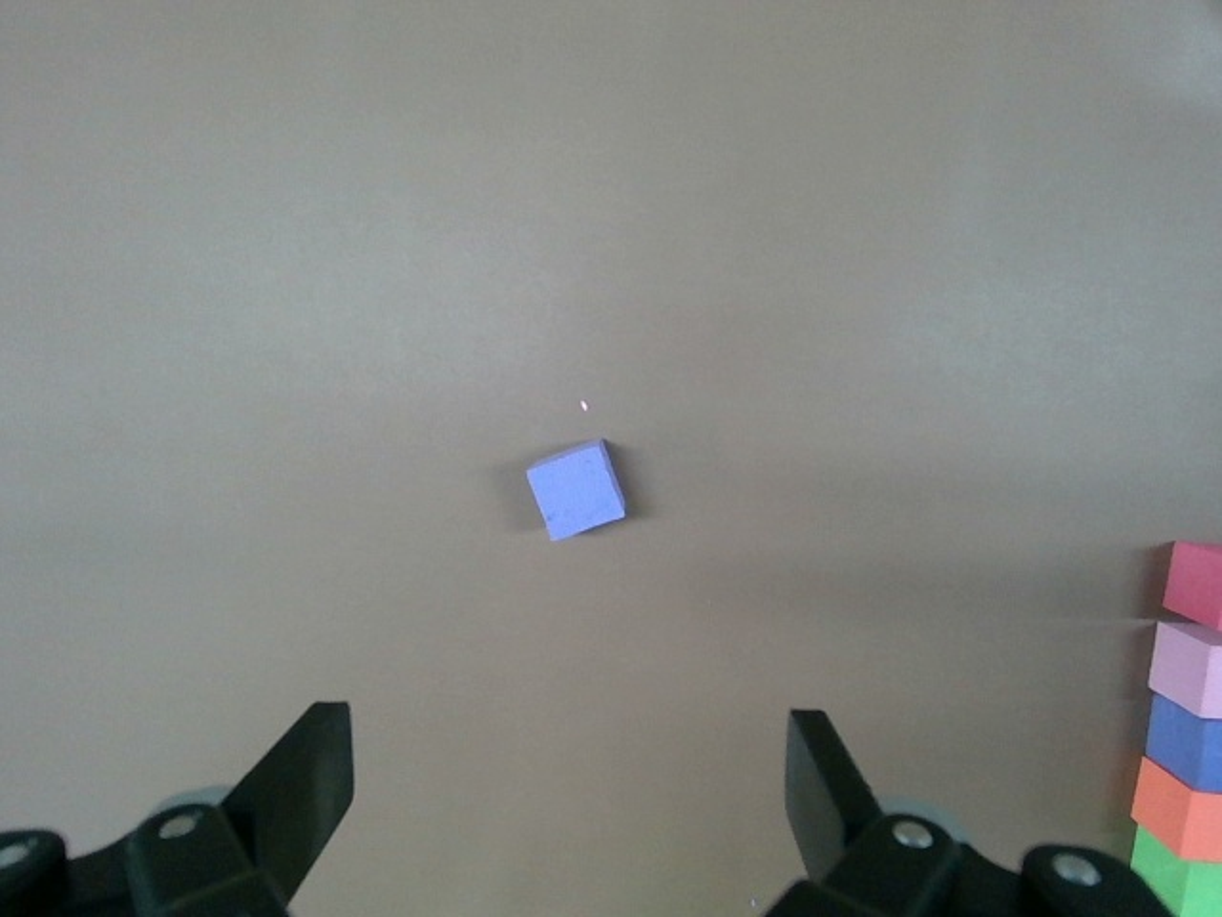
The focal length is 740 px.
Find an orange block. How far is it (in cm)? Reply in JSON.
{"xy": [1180, 816], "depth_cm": 60.2}
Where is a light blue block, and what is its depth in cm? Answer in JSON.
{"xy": [575, 486], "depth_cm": 57.8}
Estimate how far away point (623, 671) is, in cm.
65.1
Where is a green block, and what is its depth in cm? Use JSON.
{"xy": [1186, 883], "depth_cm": 62.0}
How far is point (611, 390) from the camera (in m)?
0.62
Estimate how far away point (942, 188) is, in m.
0.60
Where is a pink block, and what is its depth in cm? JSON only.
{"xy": [1186, 673], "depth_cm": 60.1}
